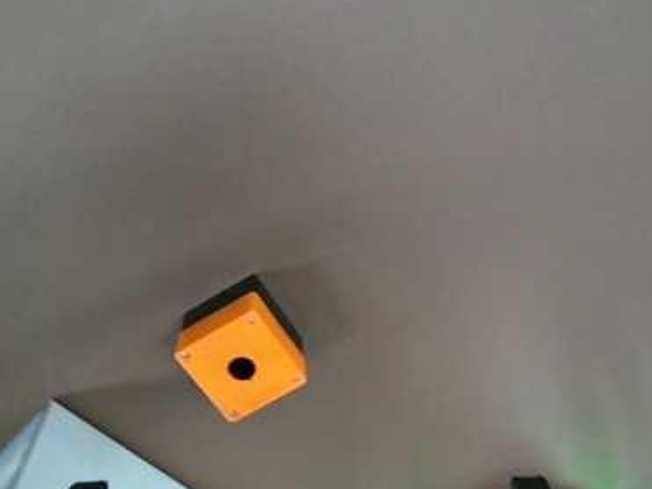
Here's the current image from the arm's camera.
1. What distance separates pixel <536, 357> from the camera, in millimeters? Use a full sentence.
Pixel <536, 357> has a depth from the camera of 616 mm.
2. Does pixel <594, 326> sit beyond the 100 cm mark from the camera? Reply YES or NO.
NO.
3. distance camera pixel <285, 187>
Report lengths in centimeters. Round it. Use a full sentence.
Relative to the camera, pixel <285, 187> sits at a depth of 53 cm.
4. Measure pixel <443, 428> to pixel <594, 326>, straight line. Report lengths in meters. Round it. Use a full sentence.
The direct distance between pixel <443, 428> and pixel <594, 326> works out to 0.17 m.
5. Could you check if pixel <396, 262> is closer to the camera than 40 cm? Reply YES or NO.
NO.
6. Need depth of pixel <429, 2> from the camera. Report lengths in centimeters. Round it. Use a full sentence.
The depth of pixel <429, 2> is 48 cm.
